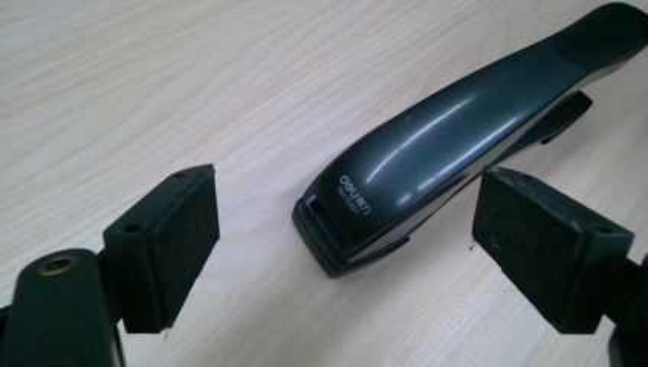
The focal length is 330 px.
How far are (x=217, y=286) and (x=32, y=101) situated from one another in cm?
17.1

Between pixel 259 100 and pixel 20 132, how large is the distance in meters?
0.14

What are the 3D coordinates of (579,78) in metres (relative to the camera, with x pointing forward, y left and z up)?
(0.152, -0.118, 0.048)

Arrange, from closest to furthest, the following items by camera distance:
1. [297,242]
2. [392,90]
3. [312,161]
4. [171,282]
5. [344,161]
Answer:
1. [171,282]
2. [344,161]
3. [297,242]
4. [312,161]
5. [392,90]

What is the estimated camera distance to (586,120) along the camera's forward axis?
0.817ft

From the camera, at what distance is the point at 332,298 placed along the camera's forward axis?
6.84 inches

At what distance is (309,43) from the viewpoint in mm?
255

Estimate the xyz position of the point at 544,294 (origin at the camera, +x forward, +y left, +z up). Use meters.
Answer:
(0.077, -0.052, -0.026)

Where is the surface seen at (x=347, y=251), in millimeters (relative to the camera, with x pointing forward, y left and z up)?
(159, -11, -32)

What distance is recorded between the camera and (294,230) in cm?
18.8

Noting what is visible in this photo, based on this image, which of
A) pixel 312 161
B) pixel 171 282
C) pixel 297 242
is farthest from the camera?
pixel 312 161

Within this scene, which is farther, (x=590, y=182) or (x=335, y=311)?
(x=590, y=182)

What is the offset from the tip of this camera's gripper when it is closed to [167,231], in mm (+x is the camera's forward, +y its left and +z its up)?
(-37, 45, -9)

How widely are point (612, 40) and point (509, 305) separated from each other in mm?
144

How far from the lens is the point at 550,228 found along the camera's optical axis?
7.5cm

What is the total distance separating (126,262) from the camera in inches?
2.73

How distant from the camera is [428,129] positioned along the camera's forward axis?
5.74 inches

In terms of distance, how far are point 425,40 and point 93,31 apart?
253 mm

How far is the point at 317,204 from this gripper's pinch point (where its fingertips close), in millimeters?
61

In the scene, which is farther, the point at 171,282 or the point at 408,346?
the point at 408,346

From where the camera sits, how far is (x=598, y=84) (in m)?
0.27

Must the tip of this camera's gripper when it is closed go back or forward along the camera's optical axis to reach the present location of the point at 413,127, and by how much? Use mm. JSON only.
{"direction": "forward", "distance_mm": 36}

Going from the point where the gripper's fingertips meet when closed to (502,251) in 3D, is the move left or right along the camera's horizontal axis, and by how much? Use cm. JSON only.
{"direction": "right", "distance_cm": 4.0}

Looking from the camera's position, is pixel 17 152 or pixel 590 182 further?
pixel 590 182

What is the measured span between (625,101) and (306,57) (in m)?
0.26

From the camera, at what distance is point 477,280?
0.19 m

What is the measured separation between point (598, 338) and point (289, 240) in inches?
6.91
